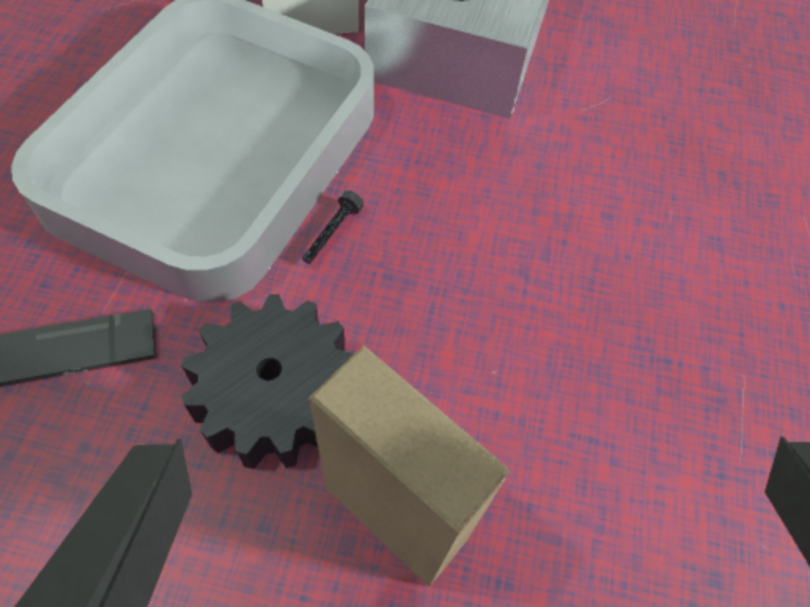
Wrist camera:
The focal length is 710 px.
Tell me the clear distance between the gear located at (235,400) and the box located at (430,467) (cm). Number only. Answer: 0.9
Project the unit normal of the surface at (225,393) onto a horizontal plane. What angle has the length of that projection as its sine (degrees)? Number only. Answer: 0
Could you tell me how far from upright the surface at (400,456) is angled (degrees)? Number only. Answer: 90
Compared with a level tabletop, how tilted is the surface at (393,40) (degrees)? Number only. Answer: 90
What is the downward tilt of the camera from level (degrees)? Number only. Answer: 61
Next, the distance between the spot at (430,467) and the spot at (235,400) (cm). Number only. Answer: 8.9
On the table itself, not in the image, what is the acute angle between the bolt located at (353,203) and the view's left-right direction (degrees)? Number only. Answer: 61
